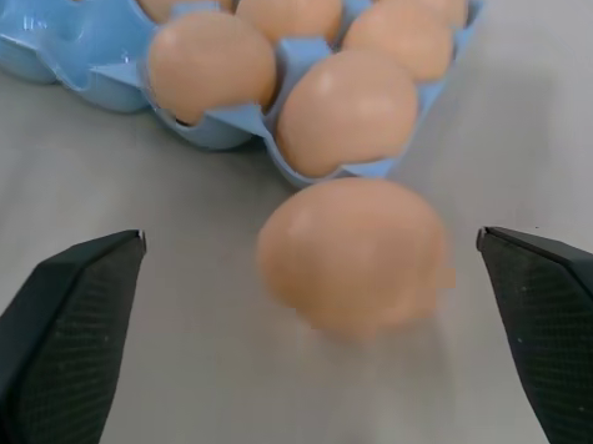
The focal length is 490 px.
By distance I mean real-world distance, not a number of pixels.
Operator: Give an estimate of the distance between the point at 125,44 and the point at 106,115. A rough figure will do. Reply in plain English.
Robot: In the real scene, the point at 125,44 and the point at 106,115 are separated by 3cm, point to point.
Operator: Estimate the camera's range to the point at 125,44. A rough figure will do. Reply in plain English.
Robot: The z-distance from the camera to the point at 125,44 is 21cm.
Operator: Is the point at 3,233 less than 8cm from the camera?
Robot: No
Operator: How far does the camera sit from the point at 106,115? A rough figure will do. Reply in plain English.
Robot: Measured from the camera, the point at 106,115 is 22cm away.
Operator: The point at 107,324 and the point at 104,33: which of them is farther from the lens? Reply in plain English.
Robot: Of the point at 107,324 and the point at 104,33, the one farther from the camera is the point at 104,33.
